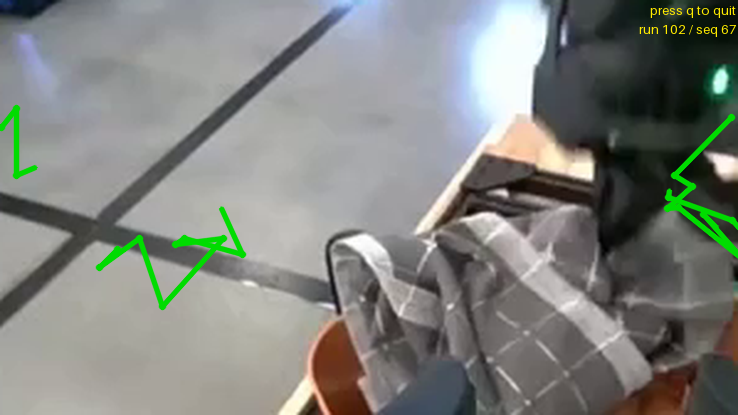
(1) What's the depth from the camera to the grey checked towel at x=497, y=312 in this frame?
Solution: 478 mm
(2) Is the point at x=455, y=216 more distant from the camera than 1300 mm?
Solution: No
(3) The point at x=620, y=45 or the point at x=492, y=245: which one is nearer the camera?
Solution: The point at x=620, y=45
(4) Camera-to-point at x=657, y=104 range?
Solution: 387 mm
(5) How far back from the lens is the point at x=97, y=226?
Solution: 2283 mm
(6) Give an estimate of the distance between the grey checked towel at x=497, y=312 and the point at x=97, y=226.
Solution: 1970 mm
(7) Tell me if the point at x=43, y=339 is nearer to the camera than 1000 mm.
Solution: No
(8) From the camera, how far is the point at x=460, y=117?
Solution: 2473 mm
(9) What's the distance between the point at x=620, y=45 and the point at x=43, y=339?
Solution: 1862 mm
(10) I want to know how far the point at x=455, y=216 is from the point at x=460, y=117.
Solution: 1711 mm
